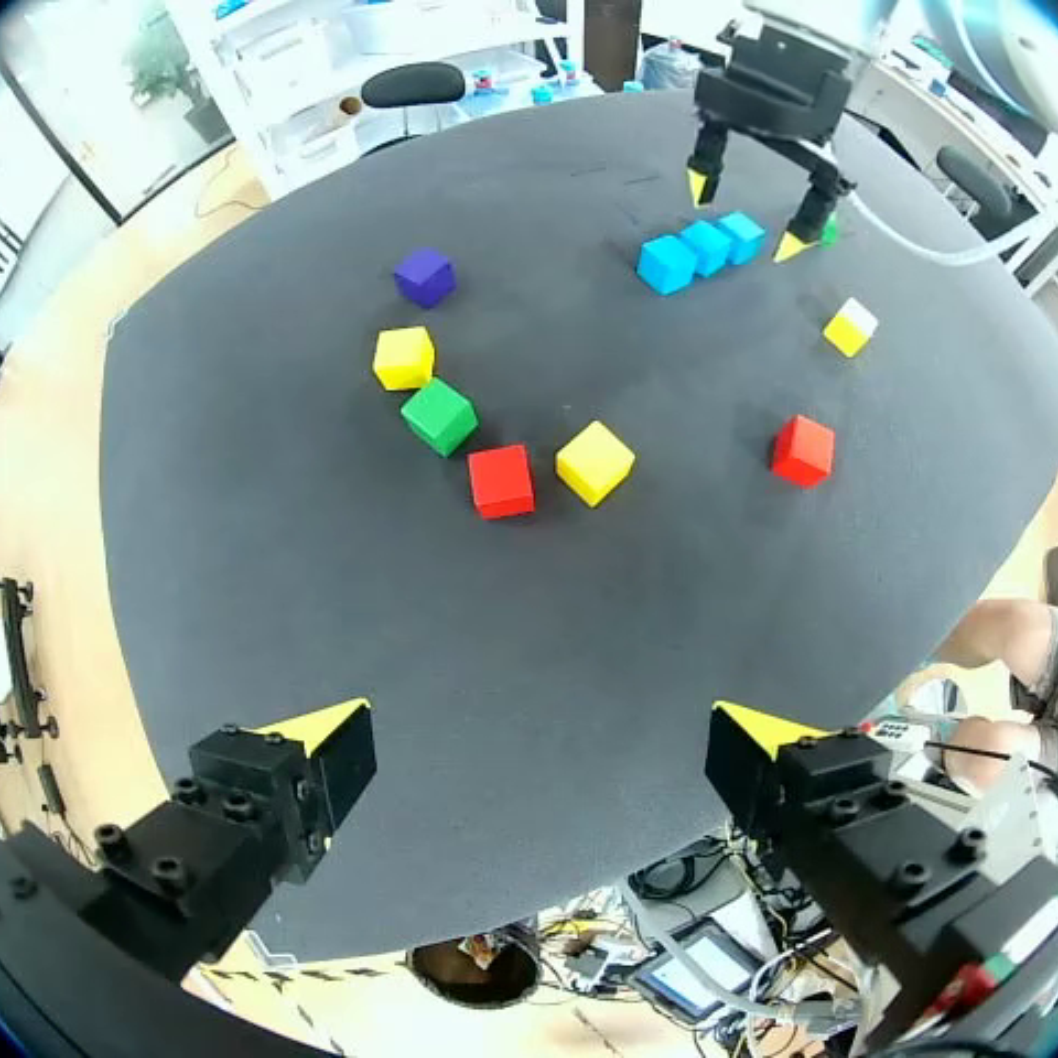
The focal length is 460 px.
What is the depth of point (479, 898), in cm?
21.7
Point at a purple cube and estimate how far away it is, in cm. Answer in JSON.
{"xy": [426, 274], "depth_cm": 27.6}
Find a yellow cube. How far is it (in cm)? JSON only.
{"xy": [594, 461], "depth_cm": 24.0}
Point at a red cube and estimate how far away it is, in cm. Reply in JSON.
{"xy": [501, 479], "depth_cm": 24.0}
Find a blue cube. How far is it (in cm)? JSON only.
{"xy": [666, 263], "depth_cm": 27.2}
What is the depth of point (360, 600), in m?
0.258
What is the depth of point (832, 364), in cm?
28.5
